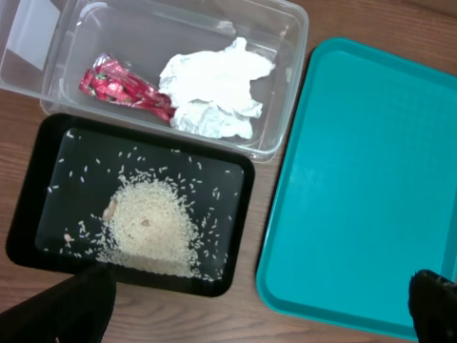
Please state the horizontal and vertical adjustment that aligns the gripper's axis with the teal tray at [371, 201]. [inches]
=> The alignment correction needed for the teal tray at [371, 201] in the gripper's own frame is 7 in right and 7 in down.
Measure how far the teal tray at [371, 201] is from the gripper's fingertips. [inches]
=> About 16 in from the teal tray at [371, 201].
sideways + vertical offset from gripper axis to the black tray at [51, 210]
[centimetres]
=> Move the gripper 28 cm left and 15 cm down.
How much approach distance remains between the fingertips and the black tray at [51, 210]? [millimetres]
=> 267 mm in the pointing direction.
